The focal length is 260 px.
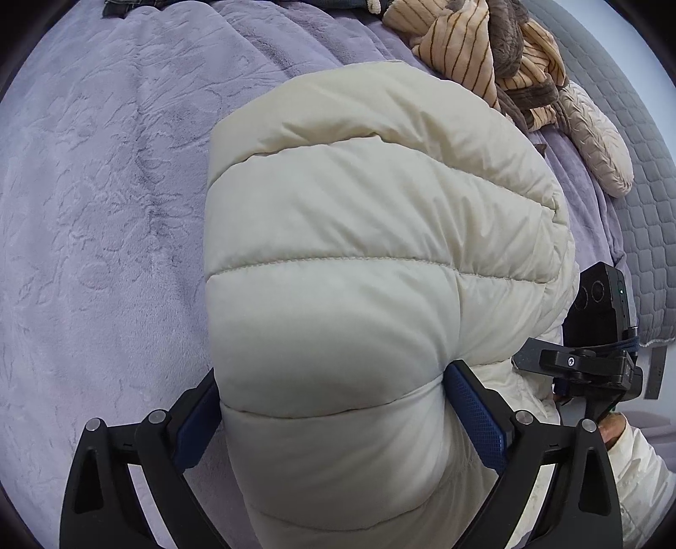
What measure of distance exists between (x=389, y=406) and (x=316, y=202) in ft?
0.244

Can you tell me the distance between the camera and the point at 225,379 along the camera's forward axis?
8.1 centimetres

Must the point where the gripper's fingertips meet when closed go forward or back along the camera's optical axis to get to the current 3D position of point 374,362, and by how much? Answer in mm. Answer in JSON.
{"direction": "back", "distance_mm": 51}

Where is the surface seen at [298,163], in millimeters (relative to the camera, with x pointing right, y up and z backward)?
(-14, 43, -81)

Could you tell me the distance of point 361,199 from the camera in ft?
0.264

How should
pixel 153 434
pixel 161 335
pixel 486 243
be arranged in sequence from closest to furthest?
pixel 153 434 < pixel 486 243 < pixel 161 335

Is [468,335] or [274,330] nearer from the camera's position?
[274,330]

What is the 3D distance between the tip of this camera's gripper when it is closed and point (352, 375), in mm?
53

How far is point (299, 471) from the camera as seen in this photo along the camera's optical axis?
8.0cm

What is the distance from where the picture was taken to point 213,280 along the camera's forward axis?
8.4cm

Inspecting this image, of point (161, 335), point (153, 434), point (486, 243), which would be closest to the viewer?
point (153, 434)

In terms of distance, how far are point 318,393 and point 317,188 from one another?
0.066 metres

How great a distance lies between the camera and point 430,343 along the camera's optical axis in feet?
0.296

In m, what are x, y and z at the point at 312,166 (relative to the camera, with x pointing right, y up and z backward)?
(-0.009, 0.041, -0.081)

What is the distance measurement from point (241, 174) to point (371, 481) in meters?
0.127

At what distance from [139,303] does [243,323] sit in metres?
0.096

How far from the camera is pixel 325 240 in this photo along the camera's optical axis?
0.258 feet

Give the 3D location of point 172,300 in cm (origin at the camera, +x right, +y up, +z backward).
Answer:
(-9.6, -0.7, -12.7)

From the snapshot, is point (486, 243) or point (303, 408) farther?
point (486, 243)

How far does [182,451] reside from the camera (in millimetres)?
61

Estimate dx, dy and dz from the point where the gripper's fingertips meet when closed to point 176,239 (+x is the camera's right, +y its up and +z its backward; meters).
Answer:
(-0.097, 0.064, 0.000)

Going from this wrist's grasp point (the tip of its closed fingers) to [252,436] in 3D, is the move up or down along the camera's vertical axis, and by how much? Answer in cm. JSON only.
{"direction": "down", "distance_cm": 2.0}

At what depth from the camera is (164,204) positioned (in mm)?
129

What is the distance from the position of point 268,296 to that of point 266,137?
60 mm

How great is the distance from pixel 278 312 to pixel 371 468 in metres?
0.069

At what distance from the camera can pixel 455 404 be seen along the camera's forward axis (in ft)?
0.325
